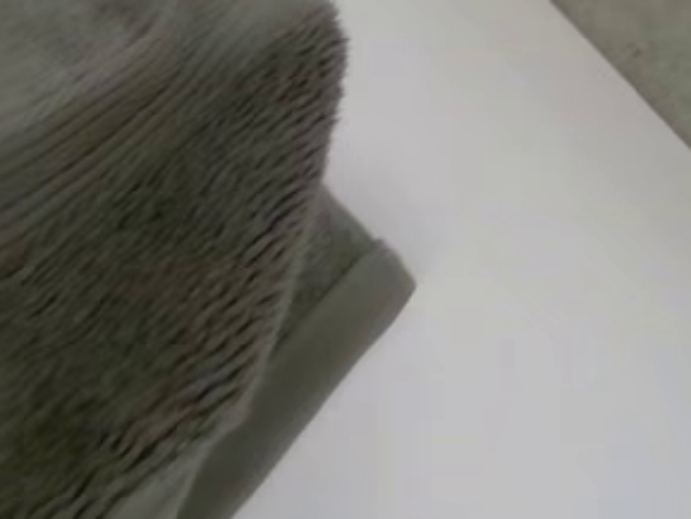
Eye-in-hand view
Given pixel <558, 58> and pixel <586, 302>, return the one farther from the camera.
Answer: pixel <558, 58>
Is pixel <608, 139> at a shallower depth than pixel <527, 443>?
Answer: no
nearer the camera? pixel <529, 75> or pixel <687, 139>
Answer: pixel <529, 75>
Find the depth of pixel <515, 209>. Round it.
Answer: ~15 inches
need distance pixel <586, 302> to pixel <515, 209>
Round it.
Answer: ~2 inches
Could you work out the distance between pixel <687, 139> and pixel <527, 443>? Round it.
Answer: ~17 inches
